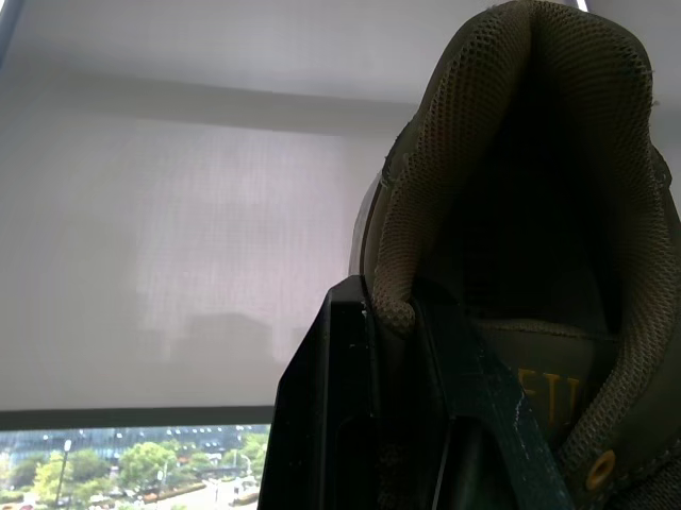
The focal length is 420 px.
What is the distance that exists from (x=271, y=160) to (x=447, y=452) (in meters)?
0.570

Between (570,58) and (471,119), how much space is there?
0.81 inches

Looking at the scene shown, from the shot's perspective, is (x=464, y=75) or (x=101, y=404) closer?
(x=464, y=75)

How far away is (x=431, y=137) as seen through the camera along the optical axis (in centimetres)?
7.3

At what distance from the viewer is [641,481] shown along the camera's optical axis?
0.271ft

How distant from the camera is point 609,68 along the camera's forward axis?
7.1 cm

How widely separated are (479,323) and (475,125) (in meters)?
0.043

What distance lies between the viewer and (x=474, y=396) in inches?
2.43

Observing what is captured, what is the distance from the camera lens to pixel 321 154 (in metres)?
0.609

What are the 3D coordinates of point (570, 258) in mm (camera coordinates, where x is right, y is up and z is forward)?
(55, -1, 101)

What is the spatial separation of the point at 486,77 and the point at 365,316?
1.79 inches

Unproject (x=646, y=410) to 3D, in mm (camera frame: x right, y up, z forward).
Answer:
(58, -30, 79)

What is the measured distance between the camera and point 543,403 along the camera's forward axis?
0.084 m

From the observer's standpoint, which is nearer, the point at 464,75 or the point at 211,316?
the point at 464,75

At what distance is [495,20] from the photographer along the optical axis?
2.71 inches

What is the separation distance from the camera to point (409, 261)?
3.10 inches

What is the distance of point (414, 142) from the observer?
0.243 feet

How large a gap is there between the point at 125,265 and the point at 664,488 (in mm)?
556

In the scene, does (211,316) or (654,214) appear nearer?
(654,214)

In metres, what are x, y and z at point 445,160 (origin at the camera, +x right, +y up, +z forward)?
(0.018, 0.017, 0.075)
